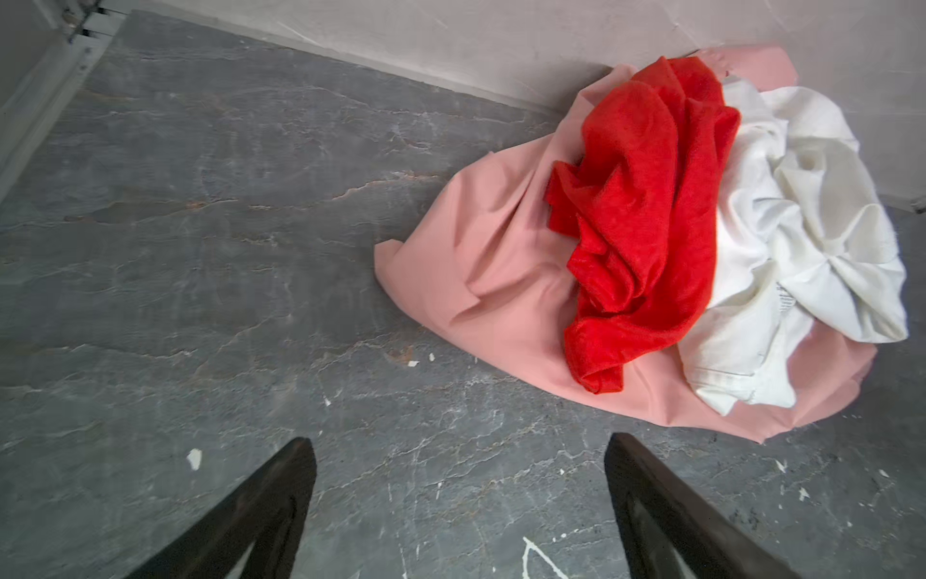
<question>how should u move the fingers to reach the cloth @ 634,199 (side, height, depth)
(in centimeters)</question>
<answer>The move is 10.1 centimetres right, 4.0 centimetres up and 12.3 centimetres forward.</answer>
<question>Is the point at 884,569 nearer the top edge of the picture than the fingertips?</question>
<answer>No.</answer>
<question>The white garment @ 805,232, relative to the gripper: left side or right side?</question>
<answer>That's right.</answer>
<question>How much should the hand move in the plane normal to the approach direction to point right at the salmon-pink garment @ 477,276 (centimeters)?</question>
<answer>The alignment correction needed for the salmon-pink garment @ 477,276 in the gripper frame is 1.4 centimetres right and 2.3 centimetres down.</answer>
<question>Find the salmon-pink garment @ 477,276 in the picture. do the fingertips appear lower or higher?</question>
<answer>In the picture, the fingertips appear lower than the salmon-pink garment @ 477,276.</answer>
